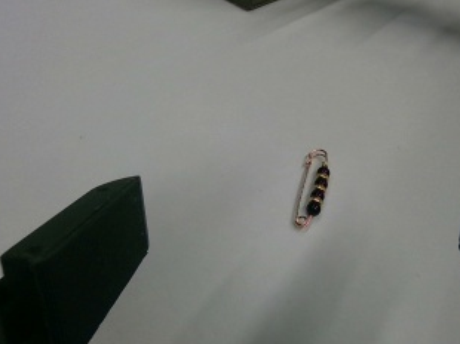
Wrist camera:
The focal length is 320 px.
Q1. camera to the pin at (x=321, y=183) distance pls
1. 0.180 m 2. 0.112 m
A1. 1. 0.180 m

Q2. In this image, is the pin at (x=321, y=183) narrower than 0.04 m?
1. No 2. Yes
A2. 2. Yes

